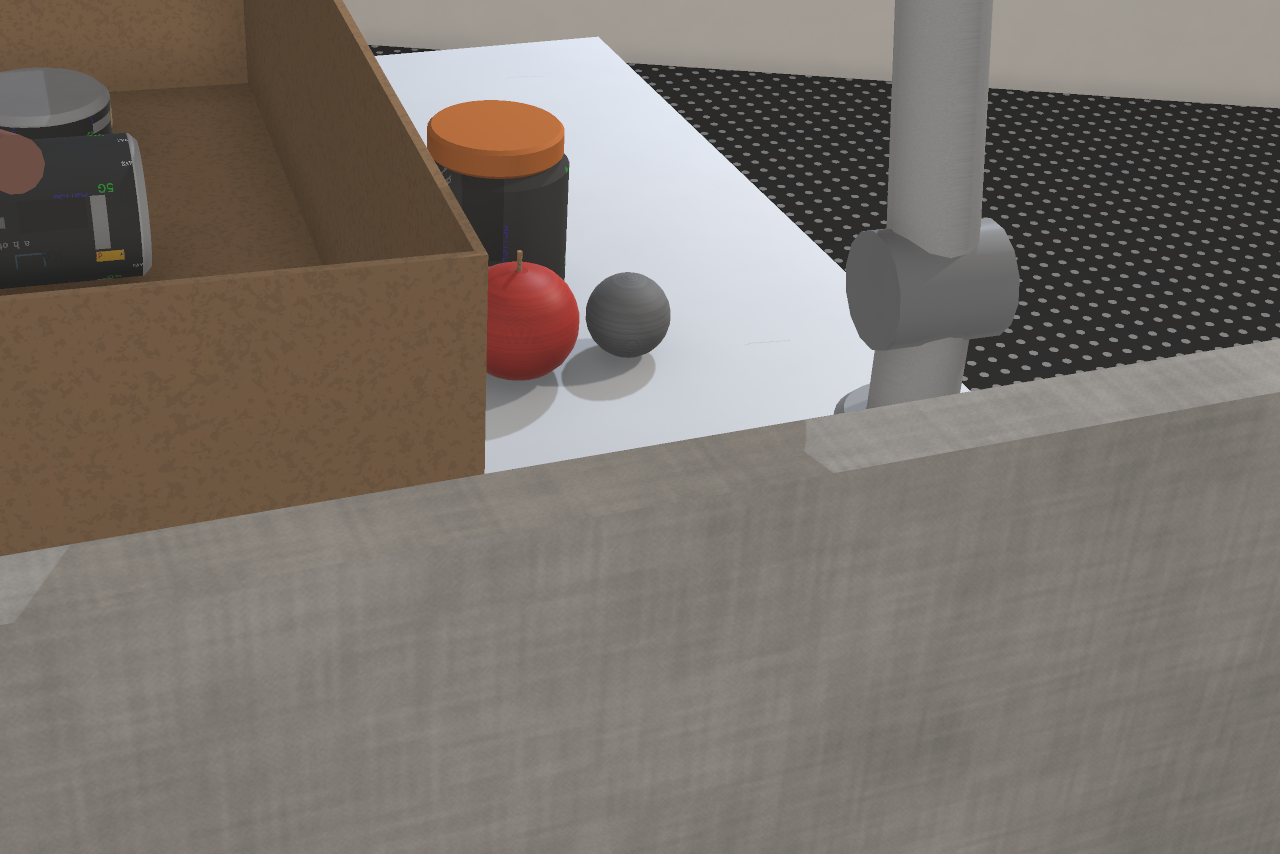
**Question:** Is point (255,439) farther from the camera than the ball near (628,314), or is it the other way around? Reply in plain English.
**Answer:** The ball near (628,314) sits farther back.

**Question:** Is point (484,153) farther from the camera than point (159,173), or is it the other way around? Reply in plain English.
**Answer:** Point (159,173) sits farther back.

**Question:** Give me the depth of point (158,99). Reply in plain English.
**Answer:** Close to 119.3 centimeters.

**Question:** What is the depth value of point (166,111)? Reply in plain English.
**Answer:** I'd estimate 117.7 centimeters.

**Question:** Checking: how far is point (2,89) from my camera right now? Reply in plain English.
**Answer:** The depth is 110.3 centimeters.

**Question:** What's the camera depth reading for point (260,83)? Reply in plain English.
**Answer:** 116.5 centimeters from the camera.

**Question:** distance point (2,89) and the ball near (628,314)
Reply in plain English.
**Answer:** About 43.4 centimeters, straight-line.

